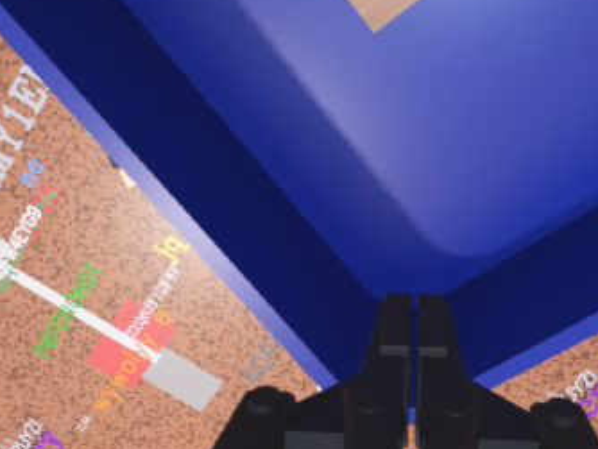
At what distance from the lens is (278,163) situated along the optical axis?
0.27 meters

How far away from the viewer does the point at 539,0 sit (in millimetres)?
216

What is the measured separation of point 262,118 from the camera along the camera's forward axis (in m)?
0.26

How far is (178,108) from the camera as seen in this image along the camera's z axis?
24.0cm

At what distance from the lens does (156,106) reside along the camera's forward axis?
23.0 cm
